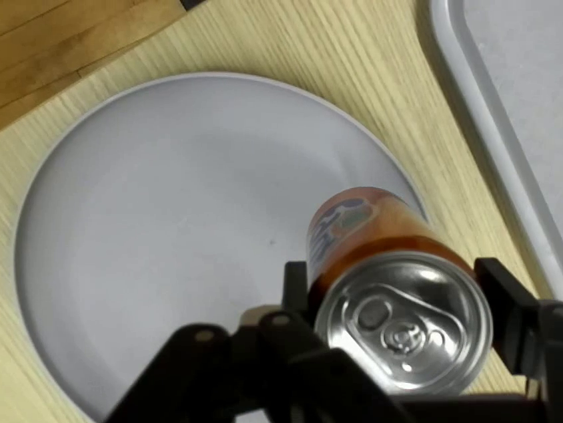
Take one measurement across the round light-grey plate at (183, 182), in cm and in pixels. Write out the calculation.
Actual size ≈ 23.8 cm
Opposite edges: (22, 315), (336, 107)
Size in pixels = sqrt((336 - 22)^2 + (315 - 107)^2) = 377 px
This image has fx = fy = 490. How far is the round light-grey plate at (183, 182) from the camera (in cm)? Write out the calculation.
Distance = focal length * actual size / size in pixels = 490 * 23.8 / 377 = 30.9 cm
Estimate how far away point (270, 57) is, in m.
0.276
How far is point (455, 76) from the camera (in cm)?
26.2
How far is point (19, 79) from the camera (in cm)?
100.4
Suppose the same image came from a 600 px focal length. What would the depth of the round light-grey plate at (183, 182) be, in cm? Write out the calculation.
Distance = focal length * actual size / size in pixels = 600 * 23.8 / 377 = 37.9 cm
